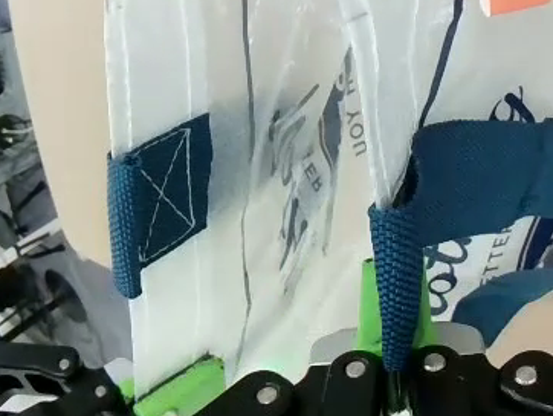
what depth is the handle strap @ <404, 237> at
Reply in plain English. Relative to the camera, the handle strap @ <404, 237> sits at a depth of 11.7 cm.
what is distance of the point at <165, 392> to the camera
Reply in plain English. Measured from the camera, the point at <165, 392> is 19.0 cm away.
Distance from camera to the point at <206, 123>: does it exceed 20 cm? No
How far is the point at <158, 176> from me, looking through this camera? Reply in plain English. Measured from the camera, the point at <158, 176> is 14.2 cm away.
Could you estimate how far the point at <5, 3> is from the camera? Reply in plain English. The photo places the point at <5, 3> at a depth of 211.7 cm.
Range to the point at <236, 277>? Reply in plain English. The range from the camera to the point at <236, 277> is 18.7 cm.
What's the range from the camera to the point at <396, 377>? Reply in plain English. The distance from the camera to the point at <396, 377> is 10.8 cm.
